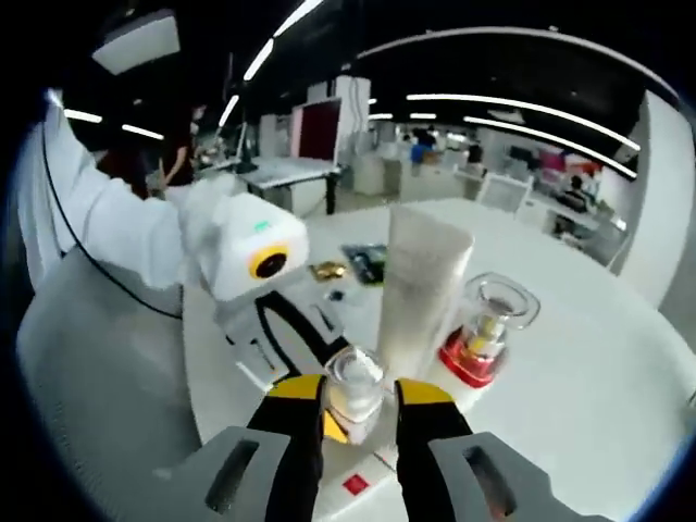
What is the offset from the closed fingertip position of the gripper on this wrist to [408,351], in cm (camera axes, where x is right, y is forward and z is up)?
(2.1, 2.5, 0.0)

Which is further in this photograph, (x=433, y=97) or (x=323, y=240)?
(x=433, y=97)

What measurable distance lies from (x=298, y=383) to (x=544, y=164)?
4931 millimetres

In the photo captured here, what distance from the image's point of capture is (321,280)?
0.39 meters

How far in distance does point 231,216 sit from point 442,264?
121mm

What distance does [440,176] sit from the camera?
250.5cm

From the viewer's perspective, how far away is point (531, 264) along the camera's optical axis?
0.49m

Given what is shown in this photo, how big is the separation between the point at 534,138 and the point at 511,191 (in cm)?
313.0

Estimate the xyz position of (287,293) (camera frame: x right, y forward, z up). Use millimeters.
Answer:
(-59, 174, -16)

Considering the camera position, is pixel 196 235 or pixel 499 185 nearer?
pixel 196 235

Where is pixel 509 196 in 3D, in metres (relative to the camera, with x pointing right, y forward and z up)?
(1.163, 1.490, 0.601)

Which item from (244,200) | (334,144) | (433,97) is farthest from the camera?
(433,97)

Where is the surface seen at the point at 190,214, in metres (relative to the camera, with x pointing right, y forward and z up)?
(-0.098, 0.102, 0.033)

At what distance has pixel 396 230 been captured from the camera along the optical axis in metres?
0.14

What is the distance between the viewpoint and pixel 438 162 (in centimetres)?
271.3

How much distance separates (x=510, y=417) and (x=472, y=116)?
5001 mm

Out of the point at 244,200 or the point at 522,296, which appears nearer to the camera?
the point at 522,296

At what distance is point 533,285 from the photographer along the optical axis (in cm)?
41.0

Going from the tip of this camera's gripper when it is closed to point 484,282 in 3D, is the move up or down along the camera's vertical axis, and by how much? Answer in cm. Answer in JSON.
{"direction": "up", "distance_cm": 5.0}

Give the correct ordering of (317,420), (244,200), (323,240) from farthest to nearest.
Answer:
(323,240)
(244,200)
(317,420)

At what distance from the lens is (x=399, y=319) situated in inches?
5.88

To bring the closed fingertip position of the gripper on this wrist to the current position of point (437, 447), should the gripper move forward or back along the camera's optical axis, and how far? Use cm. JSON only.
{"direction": "back", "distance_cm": 7.8}

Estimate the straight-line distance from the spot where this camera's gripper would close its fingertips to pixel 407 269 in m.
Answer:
0.06

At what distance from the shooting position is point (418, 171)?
2.72m

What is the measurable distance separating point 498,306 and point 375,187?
383.2 cm

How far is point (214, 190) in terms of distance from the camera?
0.12 metres

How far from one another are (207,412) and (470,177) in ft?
9.22
